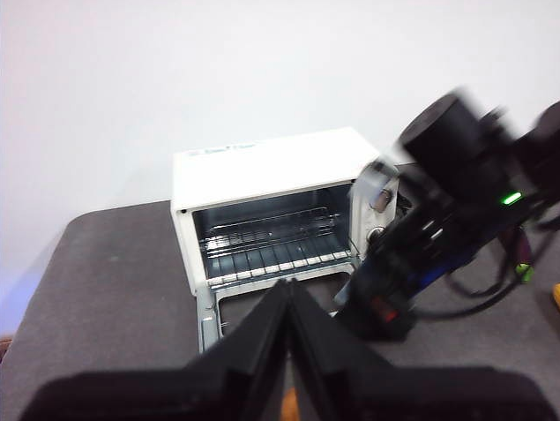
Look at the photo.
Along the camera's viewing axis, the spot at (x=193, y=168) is 68.9 cm out.
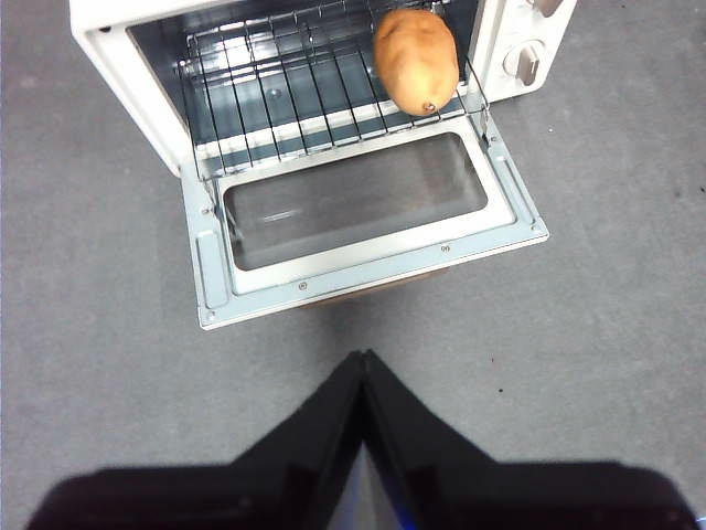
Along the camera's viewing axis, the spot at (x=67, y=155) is 51.6 cm out.
